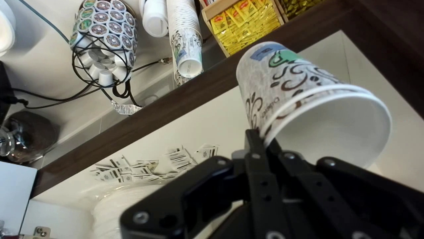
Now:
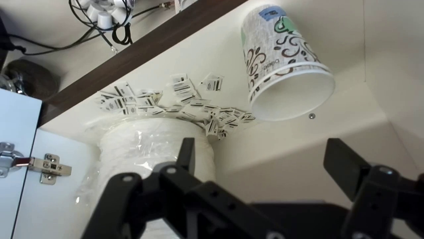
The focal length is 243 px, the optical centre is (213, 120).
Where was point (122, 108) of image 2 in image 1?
[117, 177]
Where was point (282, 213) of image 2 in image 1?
on the gripper
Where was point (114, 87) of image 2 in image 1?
[110, 160]
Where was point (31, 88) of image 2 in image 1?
[30, 139]
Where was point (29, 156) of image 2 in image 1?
[18, 234]
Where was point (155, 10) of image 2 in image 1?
[154, 65]
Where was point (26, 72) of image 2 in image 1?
[26, 124]
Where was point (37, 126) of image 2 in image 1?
[30, 198]
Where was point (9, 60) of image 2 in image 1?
[10, 113]
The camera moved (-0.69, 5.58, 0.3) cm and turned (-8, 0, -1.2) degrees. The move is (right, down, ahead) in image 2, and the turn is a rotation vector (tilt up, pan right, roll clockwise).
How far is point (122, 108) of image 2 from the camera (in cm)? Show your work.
In image 1: (117, 177)
Lens distortion: small
Corrected for the turn = (117, 177) rotated by (8, 0, 1.2) degrees = (118, 140)
Disparity in y = 140 − 108 = 32 px
Pixels from centre = 140 − 120 = 20 px
Depth = (focal length × move down − pixels from centre × move ahead) ÷ disparity = (243 × 5.58 − 20 × 0.3) ÷ 32 = (1355.94 − 6) ÷ 32 = 1349.94 ÷ 32 = 42.2 cm
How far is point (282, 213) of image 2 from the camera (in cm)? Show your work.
In image 1: it moves with the camera, so can't triangulate
Depth by eye ≈ 8.9 cm
